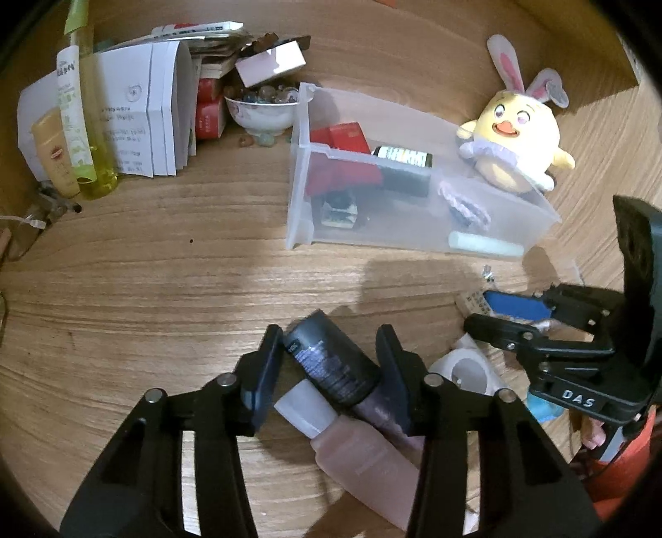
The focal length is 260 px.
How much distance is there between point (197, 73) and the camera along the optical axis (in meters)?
0.162

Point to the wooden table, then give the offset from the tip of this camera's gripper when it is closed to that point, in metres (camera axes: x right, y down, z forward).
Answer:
(166,281), offset (-0.104, -0.026, 0.006)

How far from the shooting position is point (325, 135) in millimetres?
224

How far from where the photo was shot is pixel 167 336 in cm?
11.7

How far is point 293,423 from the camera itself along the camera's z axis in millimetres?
95

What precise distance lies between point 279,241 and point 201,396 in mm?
126

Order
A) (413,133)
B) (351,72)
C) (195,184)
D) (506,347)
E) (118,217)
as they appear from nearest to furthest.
(506,347), (118,217), (195,184), (413,133), (351,72)

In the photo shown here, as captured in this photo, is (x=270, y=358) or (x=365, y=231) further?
(x=365, y=231)

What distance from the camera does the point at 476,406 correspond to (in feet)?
0.209

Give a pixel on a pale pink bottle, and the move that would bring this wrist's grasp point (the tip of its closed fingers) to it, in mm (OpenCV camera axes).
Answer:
(364, 464), offset (14, 45, -51)

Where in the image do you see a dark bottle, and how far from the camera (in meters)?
(331, 360), 0.105 meters

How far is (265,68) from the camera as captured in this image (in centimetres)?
20.4

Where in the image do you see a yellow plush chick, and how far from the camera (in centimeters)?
(517, 140), 26.1 centimeters

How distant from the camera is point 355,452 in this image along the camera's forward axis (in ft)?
0.275

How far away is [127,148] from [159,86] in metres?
0.073

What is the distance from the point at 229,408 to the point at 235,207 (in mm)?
159

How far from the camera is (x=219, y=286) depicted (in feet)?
0.474

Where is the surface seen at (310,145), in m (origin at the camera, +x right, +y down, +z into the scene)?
(-0.010, -0.061, 0.115)

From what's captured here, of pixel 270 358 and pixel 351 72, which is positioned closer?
pixel 270 358

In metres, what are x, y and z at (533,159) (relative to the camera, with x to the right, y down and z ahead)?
(0.296, -0.157, 0.257)

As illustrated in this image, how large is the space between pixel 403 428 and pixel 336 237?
134mm
